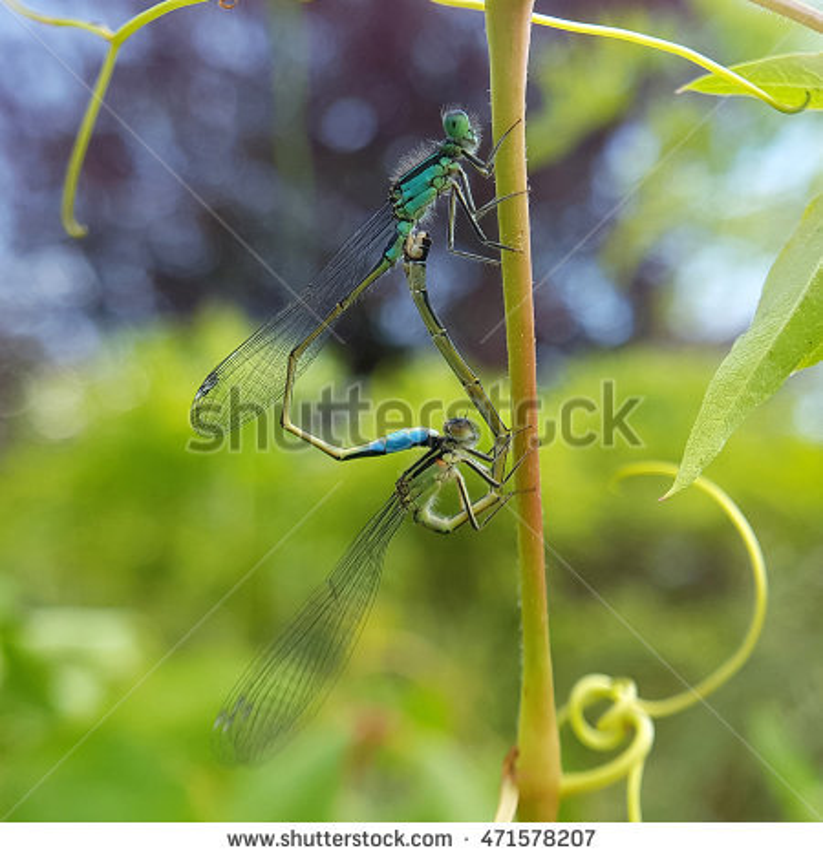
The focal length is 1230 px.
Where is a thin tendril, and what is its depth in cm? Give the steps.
Position in the image: (624, 689)
Opposite edges: (595, 788), (734, 503)
Size in pixels = √((734 − 595)² + (788 − 503)²) = 317 px
Real size ≈ 1.8 cm
Distance from the camera = focal length × real size ÷ size in pixels = 1230 × 1.8 ÷ 317 = 7.0 cm
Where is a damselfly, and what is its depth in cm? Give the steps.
Position in the image: (350, 596)
Opposite edges: (225, 761), (474, 424)
Size in pixels = √((474 − 225)² + (761 − 424)²) = 419 px
Real size ≈ 2.7 cm
Distance from the camera = focal length × real size ÷ size in pixels = 1230 × 2.7 ÷ 419 = 7.9 cm
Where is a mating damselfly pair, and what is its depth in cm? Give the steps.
Position in the image: (416, 487)
Opposite edges: (273, 750), (443, 114)
Size in pixels = √((443 − 273)² + (750 − 114)²) = 658 px
Real size ≈ 4.2 cm
Distance from the camera = focal length × real size ÷ size in pixels = 1230 × 4.2 ÷ 658 = 7.9 cm
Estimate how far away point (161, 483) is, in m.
0.121
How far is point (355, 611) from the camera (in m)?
0.082
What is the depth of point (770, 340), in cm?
4.9
